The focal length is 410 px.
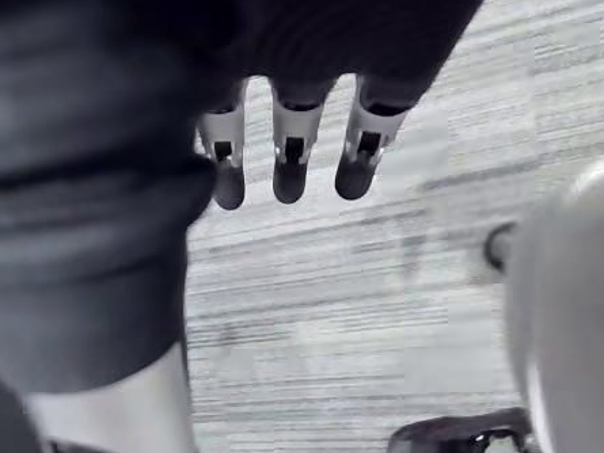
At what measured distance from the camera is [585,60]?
1.747 feet

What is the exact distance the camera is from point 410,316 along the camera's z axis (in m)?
0.549

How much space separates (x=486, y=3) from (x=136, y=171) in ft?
2.075

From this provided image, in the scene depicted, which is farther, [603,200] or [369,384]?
[369,384]

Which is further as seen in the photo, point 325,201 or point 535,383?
point 325,201

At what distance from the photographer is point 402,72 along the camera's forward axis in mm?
87

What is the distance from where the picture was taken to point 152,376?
62 millimetres

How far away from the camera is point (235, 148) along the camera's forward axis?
142 millimetres

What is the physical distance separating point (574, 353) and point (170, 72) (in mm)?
171

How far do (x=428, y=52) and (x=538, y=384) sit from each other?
149 mm

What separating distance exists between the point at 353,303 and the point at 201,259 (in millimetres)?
236

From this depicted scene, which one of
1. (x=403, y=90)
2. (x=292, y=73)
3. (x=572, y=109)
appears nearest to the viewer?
(x=292, y=73)

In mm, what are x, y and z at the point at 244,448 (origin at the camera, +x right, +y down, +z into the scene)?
(-84, 330, 581)

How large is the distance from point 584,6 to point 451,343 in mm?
439

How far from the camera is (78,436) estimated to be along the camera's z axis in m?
0.057

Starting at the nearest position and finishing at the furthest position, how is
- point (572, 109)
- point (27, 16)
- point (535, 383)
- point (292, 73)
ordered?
point (27, 16), point (292, 73), point (535, 383), point (572, 109)

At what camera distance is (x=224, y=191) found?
0.162 metres

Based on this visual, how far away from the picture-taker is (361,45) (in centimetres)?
7.5

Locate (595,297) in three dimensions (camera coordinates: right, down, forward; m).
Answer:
(0.104, 0.026, 0.154)

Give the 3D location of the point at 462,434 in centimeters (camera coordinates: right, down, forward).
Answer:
(20.1, 26.3, 51.8)

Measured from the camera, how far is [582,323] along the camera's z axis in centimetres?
15.6

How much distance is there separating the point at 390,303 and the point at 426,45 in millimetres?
504

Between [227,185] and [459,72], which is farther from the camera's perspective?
[459,72]
